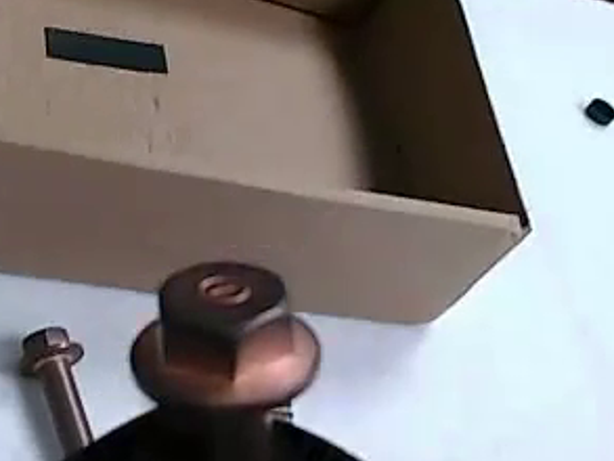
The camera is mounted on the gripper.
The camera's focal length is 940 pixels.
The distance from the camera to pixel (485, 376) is 36.5 cm.
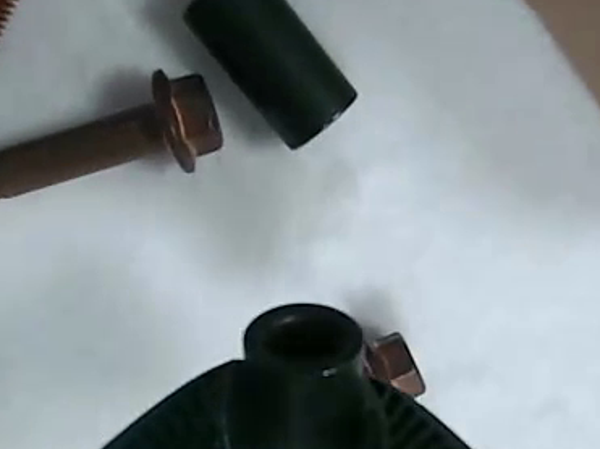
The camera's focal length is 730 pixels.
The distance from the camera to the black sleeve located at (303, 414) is 11.0 cm.
